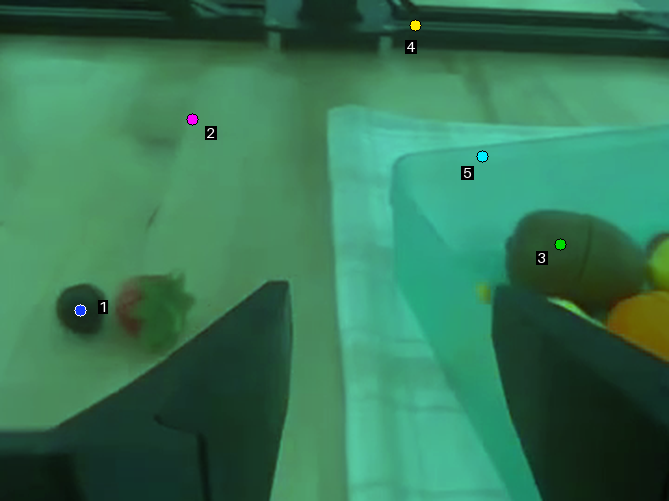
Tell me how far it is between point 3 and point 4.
37.6 cm
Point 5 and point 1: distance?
21.5 cm
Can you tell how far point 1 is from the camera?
28.6 cm
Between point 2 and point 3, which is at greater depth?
point 2
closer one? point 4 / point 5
point 5
